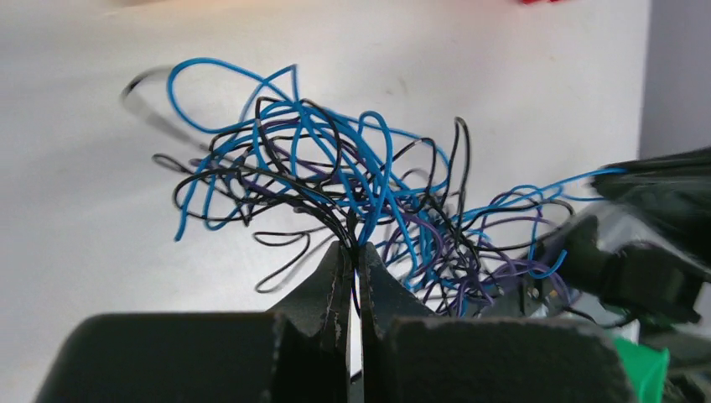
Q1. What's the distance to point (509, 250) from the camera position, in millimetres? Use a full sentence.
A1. From where the picture was taken, point (509, 250) is about 426 millimetres away.

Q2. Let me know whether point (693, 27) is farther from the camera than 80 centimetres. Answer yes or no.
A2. No

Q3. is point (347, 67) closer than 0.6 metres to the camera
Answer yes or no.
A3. Yes

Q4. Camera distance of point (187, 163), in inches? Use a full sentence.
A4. The depth of point (187, 163) is 8.4 inches.

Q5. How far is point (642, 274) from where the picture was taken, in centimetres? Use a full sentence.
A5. The distance between the lens and point (642, 274) is 40.2 centimetres.

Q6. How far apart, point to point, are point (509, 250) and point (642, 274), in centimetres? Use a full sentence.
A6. The distance of point (509, 250) from point (642, 274) is about 14.5 centimetres.

